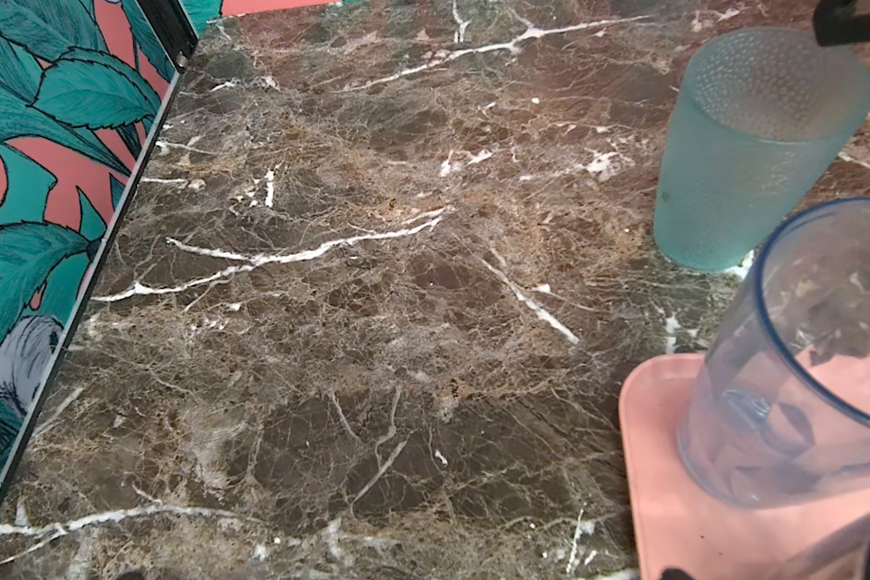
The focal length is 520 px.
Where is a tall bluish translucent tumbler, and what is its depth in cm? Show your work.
Position in the image: (775, 99)
Endpoints: (679, 93), (808, 190)
Size in the image = √((808 − 679)² + (190 − 93)²) = 161 px
Physical size ≈ 7.7 cm
Distance = focal length × physical size / size in the image = 520 × 7.7 / 161 = 24.9 cm
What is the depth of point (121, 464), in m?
0.338
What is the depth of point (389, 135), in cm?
44.4
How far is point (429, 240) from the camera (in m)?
0.382
